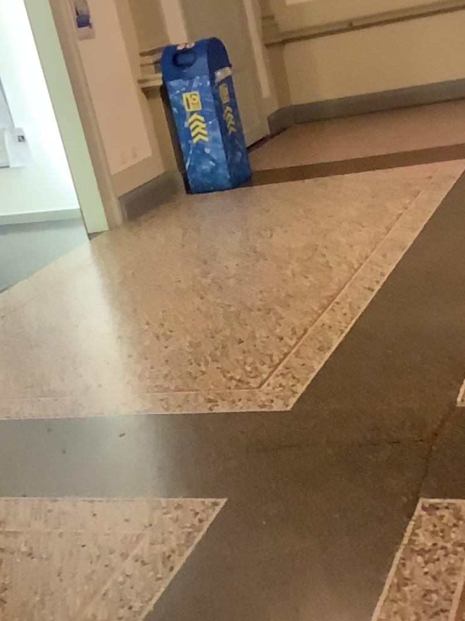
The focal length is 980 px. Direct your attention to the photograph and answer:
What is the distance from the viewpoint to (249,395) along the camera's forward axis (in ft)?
11.5

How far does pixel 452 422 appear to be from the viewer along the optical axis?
295 cm

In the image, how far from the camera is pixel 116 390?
151 inches

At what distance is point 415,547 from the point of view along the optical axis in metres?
2.37

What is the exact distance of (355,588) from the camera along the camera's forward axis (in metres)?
2.29

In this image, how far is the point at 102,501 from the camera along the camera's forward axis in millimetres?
3011

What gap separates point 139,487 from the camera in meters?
3.04

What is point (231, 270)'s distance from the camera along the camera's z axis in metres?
4.96

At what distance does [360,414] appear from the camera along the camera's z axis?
3.16 m
